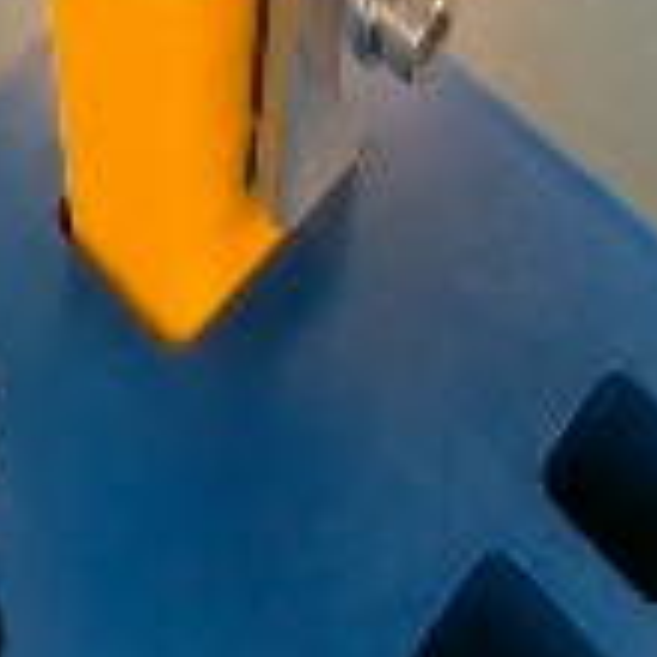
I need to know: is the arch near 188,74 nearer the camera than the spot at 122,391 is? yes
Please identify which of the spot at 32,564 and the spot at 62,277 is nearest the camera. the spot at 32,564
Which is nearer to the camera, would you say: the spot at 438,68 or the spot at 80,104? the spot at 80,104
